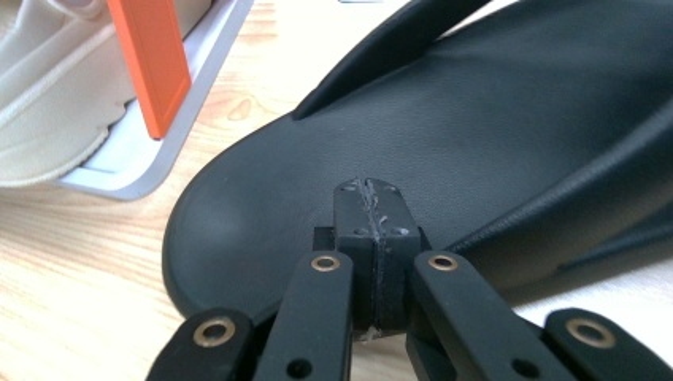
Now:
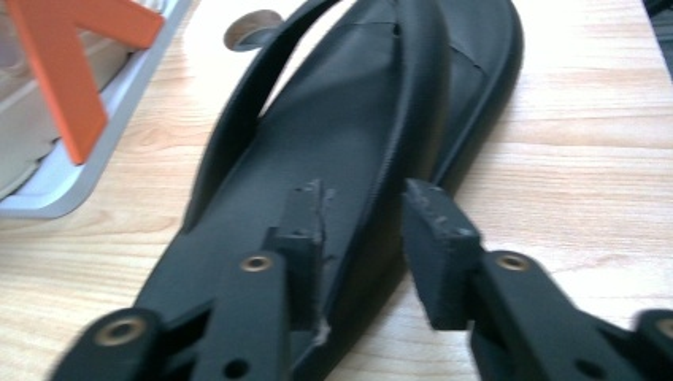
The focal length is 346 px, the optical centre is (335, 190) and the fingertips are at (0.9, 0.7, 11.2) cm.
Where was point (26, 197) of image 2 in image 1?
[96, 172]
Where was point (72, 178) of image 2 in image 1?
[149, 155]
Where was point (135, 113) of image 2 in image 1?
[221, 75]
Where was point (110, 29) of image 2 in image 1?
out of view
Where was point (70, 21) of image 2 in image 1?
out of view
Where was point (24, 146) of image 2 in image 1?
[95, 109]
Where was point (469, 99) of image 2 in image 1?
out of view
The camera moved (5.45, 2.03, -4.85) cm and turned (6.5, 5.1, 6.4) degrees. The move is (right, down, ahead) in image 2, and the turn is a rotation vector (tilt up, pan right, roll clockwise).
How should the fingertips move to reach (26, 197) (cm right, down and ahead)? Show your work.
Match in image 1: (96, 172)
Lens distortion: small
Without the rotation = (96, 172) rotated by (-6.5, -5.1, -6.4) degrees = (48, 242)
Shift in y = 242 - 197 = 45 px
Pixels from centre = 242 - 190 = 52 px
Depth = (focal length * move down - pixels from centre * move ahead) / shift = (346 * 2.03 - 52 * (-4.85)) / 45 = (702.38 - (-252.2)) / 45 = 954.58 / 45 = 21.2 cm
Right of the camera ≈ -19.2 cm
Down from the camera ≈ 0.5 cm
Offset = (right, down, depth) - fingertips = (-19.2, 0.5, 21.2) - (0.9, 0.7, 11.2) = (-20.1, -0.2, 10.0) cm
Is that point where the fingertips would close? no
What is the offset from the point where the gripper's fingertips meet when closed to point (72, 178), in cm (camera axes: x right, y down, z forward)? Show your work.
Match in image 1: (149, 155)
Lens distortion: small
Without the rotation = (149, 155) rotated by (-6.5, -5.1, -6.4) degrees = (107, 217)
Shift in y = 217 - 178 = 39 px
Pixels from centre = 217 - 190 = 27 px
Depth = (focal length * move down - pixels from centre * move ahead) / shift = (346 * 2.03 - 27 * (-4.85)) / 39 = (702.38 - (-130.95)) / 39 = 833.33 / 39 = 21.4 cm
Right of the camera ≈ -16.5 cm
Down from the camera ≈ -0.7 cm
Offset = (right, down, depth) - fingertips = (-16.5, -0.7, 21.4) - (0.9, 0.7, 11.2) = (-17.4, -1.4, 10.2) cm
Is that point where the fingertips would close? no
